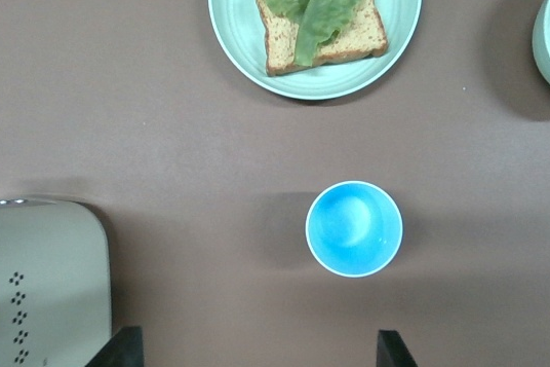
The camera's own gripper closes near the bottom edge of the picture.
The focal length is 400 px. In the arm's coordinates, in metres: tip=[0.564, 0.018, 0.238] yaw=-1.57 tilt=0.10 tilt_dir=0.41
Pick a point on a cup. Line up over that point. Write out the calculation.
Cup: pixel (354, 224)
Spot straight below the gripper: (285, 262)
Gap right in the picture ≈ 0.070 m
Gap up in the picture ≈ 0.037 m
Picture right, in the arm's axes = (cos(yaw), sin(yaw)) = (cos(-1.57), sin(-1.57)) = (0.001, -1.000)
Picture up, in the arm's axes = (-sin(yaw), cos(yaw)) = (1.000, 0.001)
Move = gap right × picture right + gap up × picture up = 0.070 × (0.001, -1.000) + 0.037 × (1.000, 0.001) = (0.037, -0.070) m
New position = tip + move = (0.564, 0.018) + (0.037, -0.070) = (0.601, -0.052) m
Distance to move = √(0.037² + (-0.070)²) = 0.079 m
Lined up before the move (within 0.02 m)? 0.079 ≥ 0.02, so no
